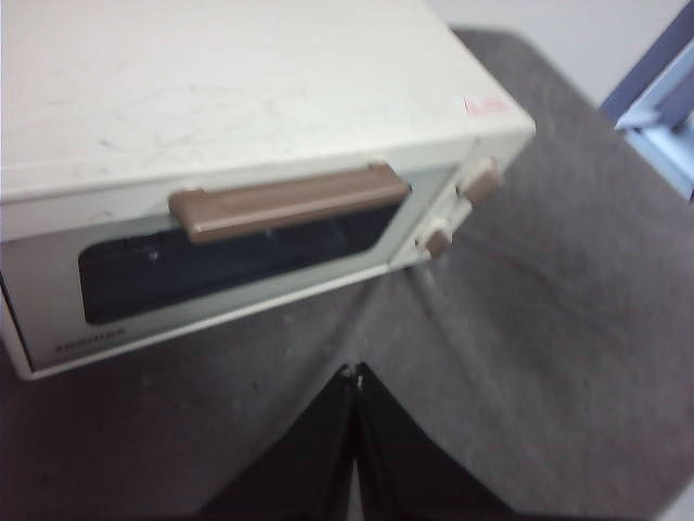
Question: Ignore everything else; how wide is the beige handle at (210, 216) in mm? Roughly is fine. Number only.
Answer: 25

Question: Give me the range from the camera to the cream TOSHIBA steamer at (218, 162). Measure in mm. Roughly is fine. Number only.
Answer: 241

